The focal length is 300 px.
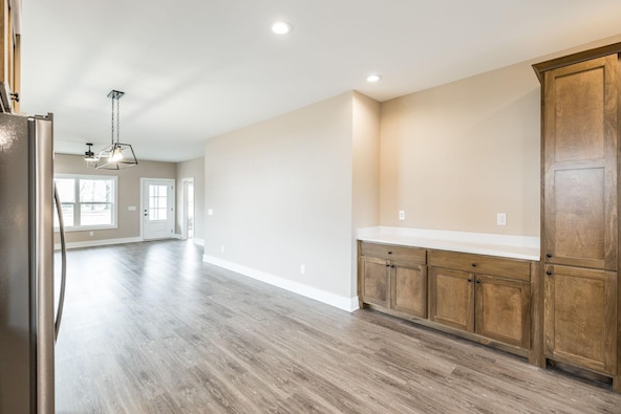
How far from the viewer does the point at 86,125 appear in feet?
17.4

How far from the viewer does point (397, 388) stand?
2191mm

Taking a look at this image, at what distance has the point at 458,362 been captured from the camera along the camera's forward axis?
2.52 meters

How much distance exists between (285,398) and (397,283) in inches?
68.0

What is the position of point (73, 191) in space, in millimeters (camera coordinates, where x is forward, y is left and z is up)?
(8459, 6565, 445)

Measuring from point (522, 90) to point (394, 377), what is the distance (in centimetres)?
290

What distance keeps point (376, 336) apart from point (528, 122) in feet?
8.43

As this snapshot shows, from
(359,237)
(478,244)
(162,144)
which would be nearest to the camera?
(478,244)

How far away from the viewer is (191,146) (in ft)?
23.9

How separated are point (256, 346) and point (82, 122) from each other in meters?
4.86

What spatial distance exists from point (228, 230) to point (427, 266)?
155 inches

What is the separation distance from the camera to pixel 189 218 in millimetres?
10431

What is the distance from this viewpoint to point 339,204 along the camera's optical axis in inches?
148

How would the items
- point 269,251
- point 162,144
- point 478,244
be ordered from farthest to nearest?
point 162,144, point 269,251, point 478,244

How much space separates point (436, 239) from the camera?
136 inches

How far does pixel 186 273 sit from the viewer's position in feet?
18.2

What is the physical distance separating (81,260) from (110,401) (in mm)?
5875

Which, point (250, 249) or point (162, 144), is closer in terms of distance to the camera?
point (250, 249)

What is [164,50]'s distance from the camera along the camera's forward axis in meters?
2.67

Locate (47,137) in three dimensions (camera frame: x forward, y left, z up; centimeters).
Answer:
(127, 110, 29)

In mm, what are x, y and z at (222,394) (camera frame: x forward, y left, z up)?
(2157, 617, -1325)

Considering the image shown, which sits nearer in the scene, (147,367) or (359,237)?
(147,367)

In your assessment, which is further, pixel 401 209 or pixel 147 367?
pixel 401 209
